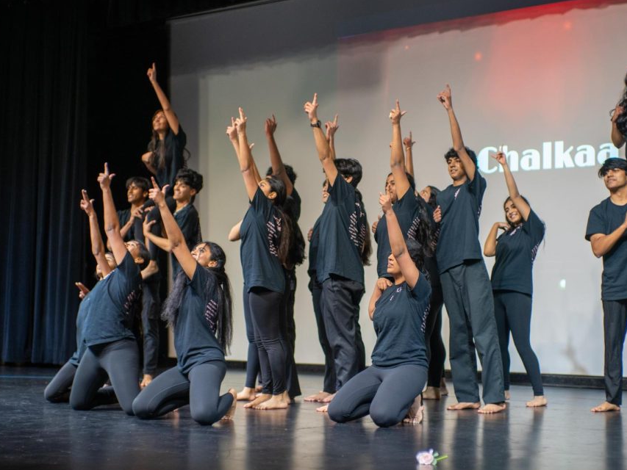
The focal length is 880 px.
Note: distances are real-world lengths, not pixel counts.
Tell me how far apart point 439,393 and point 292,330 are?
98 centimetres

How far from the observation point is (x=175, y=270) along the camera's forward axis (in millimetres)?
6322

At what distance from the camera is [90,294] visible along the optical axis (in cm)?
483

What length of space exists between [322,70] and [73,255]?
2.75 meters

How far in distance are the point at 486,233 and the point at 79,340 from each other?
3.14m

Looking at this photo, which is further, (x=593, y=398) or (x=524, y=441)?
(x=593, y=398)

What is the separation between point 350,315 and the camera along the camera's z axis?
474cm

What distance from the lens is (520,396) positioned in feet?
18.2

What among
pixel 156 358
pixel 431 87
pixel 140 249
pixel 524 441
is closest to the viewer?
pixel 524 441

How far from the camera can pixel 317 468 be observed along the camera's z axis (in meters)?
2.87

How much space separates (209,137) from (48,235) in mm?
1724

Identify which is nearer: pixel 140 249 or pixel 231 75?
pixel 140 249

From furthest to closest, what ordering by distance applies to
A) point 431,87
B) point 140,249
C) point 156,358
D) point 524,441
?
point 431,87, point 156,358, point 140,249, point 524,441

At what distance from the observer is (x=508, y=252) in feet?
17.1

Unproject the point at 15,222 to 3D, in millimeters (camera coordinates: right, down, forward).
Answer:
(-2779, -113, 8240)

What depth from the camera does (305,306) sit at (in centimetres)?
754

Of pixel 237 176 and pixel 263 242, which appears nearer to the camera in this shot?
pixel 263 242

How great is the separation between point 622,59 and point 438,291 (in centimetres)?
242

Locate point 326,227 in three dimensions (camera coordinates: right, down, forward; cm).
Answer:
(7, -4, 488)

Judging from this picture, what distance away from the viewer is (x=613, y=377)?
4.66 m

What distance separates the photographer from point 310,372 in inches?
294

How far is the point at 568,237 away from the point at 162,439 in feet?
12.2

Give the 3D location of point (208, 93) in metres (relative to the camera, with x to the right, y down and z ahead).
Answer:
(-0.99, -1.33, 8.25)
